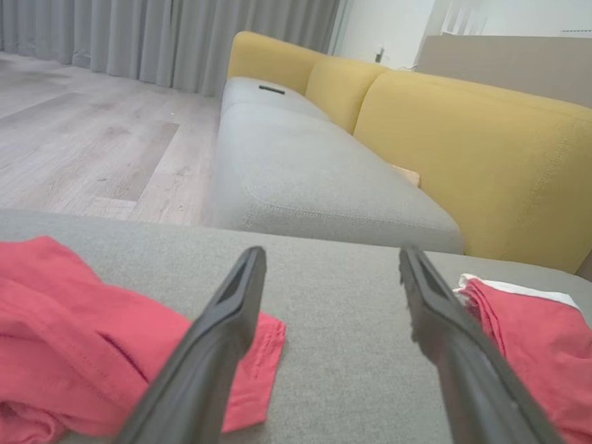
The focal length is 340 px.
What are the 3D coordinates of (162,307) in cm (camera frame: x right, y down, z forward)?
(-9.4, 6.1, 24.9)

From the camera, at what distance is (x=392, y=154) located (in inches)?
50.72

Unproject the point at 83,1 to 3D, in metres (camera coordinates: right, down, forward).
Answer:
(-1.822, -1.898, 3.018)

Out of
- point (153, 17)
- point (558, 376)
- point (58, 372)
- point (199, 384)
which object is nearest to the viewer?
point (199, 384)

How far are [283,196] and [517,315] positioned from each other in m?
0.473

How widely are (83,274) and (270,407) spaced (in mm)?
157

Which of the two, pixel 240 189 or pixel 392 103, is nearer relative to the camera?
pixel 240 189

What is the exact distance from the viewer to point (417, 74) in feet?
4.369

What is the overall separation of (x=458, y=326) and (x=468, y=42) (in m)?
1.731

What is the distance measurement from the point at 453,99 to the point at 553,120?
0.365m

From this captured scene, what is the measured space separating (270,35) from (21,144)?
2.637 m

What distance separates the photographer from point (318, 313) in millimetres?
321

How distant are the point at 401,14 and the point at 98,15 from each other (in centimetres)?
263.5

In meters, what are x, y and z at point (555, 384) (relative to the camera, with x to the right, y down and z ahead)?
(0.204, 0.128, 0.241)

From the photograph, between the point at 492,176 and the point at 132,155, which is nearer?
the point at 492,176

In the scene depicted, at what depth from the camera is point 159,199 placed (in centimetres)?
127.9

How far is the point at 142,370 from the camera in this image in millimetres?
185

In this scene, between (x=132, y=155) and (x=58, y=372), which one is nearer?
(x=58, y=372)

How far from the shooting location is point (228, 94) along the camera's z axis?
2002mm

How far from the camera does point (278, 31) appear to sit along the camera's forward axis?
3.407m

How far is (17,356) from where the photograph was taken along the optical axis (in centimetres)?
17.9

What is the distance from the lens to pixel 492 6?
5.434ft

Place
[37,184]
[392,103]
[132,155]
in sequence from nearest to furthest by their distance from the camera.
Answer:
[37,184]
[392,103]
[132,155]
